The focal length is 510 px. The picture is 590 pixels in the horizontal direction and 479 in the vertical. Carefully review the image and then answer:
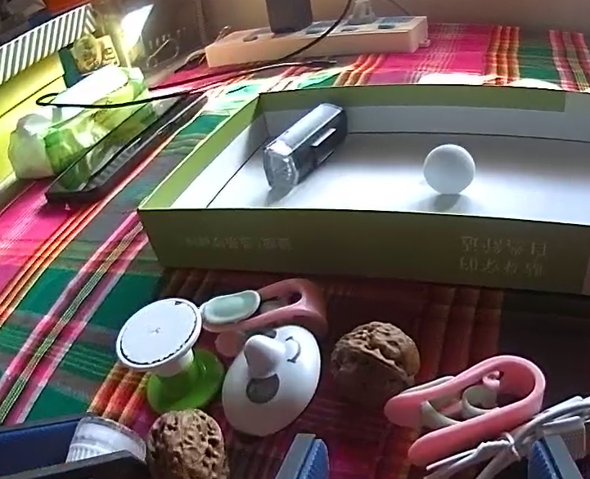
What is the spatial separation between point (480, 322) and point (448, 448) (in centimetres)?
6.6

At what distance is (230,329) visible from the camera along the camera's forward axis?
186 millimetres

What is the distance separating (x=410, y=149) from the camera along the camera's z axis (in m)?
0.299

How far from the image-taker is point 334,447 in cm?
15.4

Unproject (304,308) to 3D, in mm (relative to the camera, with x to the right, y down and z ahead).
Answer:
(3, 25, 183)

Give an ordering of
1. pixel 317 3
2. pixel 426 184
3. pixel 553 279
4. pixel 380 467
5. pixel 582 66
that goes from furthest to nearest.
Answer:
1. pixel 317 3
2. pixel 582 66
3. pixel 426 184
4. pixel 553 279
5. pixel 380 467

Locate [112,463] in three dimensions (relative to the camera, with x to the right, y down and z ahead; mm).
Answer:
(-59, 64, 137)

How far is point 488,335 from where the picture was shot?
0.175 m

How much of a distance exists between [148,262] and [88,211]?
110mm

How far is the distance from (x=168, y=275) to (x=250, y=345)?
0.106m

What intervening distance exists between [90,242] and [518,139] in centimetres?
27.6

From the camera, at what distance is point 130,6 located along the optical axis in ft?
1.934

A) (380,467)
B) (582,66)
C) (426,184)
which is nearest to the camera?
(380,467)

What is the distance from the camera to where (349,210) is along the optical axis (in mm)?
194

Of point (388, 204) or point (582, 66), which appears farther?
point (582, 66)

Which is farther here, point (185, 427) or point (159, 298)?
point (159, 298)

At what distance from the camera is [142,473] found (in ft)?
0.470

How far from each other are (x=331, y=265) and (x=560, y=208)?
0.118m

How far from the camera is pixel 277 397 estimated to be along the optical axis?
153 millimetres

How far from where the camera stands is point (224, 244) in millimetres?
230

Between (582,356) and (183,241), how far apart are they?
0.181m

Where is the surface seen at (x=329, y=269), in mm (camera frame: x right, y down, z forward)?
(15, 13, 217)

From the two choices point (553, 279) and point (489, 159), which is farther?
point (489, 159)
